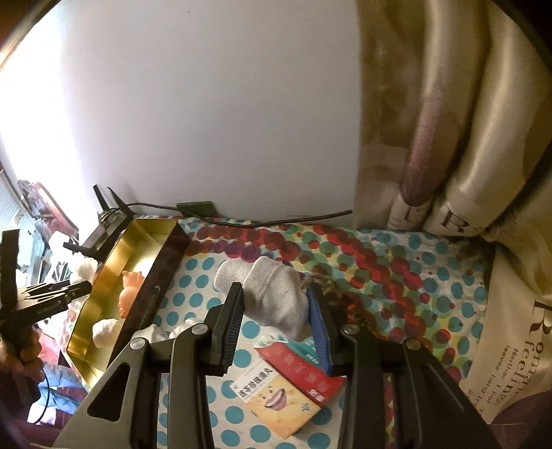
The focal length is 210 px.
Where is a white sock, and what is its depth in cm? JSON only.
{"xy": [275, 299], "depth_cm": 11.5}
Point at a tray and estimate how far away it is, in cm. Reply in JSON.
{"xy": [152, 247], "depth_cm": 38.5}
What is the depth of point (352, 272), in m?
0.260
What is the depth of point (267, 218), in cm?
37.0
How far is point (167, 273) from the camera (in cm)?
31.4
